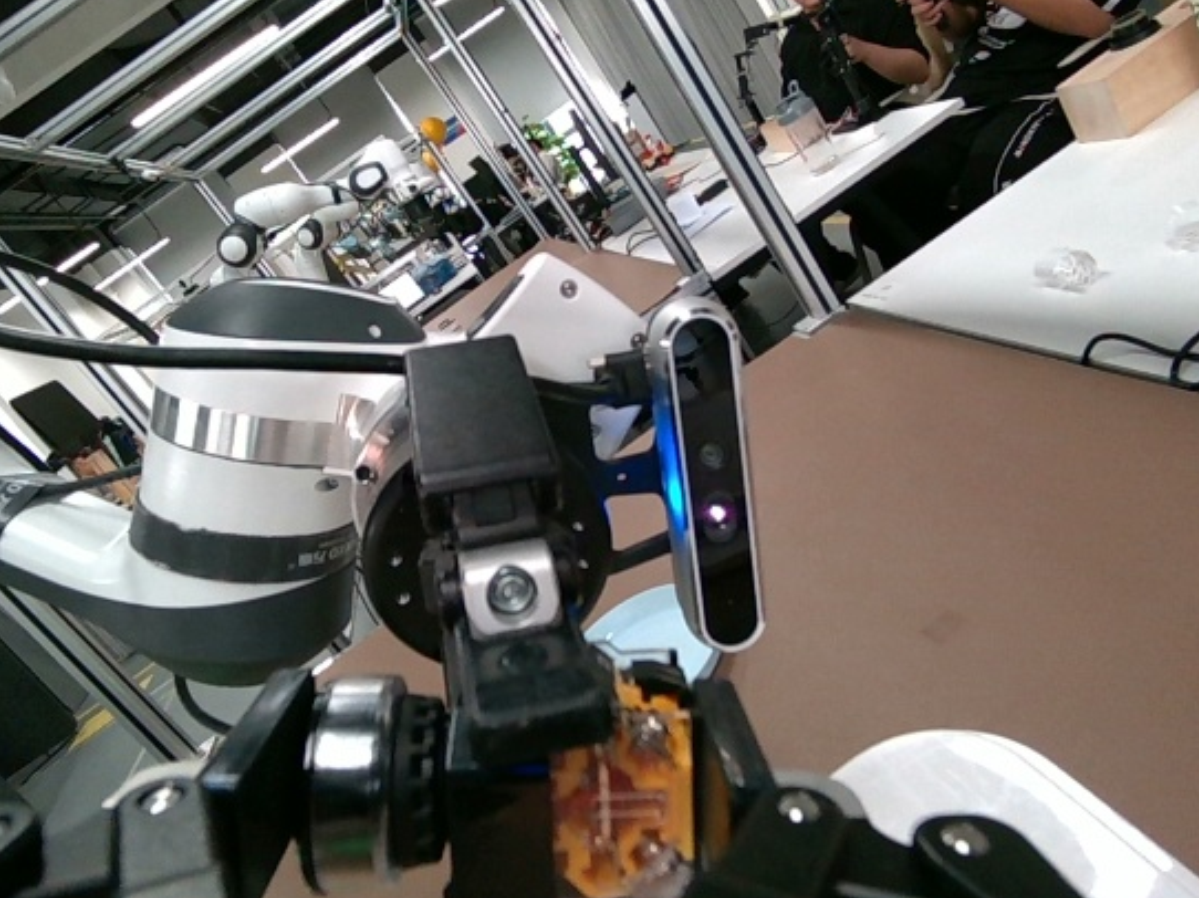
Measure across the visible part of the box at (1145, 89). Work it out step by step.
True size ≈ 10.5 cm
Opposite edges: (1120, 52), (1163, 114)
Size in pixels = √((1163 - 1120)² + (114 - 52)²) = 75 px
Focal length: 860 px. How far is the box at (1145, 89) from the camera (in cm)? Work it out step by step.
Distance from the camera = focal length · true size / size in pixels = 860 · 10.5 / 75 = 120.4 cm
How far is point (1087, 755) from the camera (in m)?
0.488
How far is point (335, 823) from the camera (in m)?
0.129
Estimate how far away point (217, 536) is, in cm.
31.4
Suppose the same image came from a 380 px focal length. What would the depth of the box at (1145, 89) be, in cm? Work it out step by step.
Distance from the camera = focal length · true size / size in pixels = 380 · 10.5 / 75 = 53.2 cm
